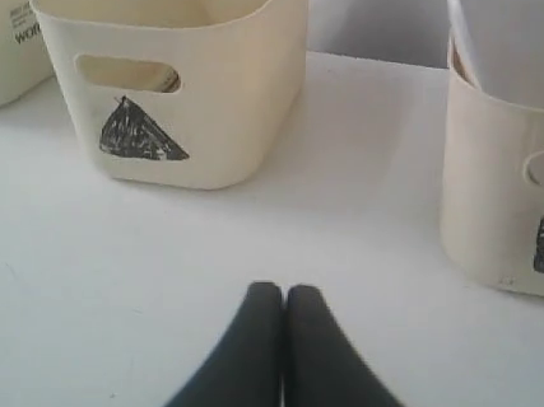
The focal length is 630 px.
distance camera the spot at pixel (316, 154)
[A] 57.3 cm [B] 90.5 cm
A
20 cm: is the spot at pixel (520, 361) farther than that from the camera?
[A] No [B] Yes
B
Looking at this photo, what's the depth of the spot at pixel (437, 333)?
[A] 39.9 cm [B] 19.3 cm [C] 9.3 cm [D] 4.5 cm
A
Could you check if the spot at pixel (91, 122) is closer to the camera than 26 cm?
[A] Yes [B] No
B
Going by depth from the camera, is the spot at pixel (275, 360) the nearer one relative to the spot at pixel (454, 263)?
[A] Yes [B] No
A
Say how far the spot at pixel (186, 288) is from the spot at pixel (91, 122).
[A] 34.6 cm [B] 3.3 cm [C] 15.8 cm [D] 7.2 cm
C
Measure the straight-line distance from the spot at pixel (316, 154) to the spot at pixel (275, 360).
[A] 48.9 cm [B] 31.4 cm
A
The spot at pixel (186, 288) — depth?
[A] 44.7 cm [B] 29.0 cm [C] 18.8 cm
A
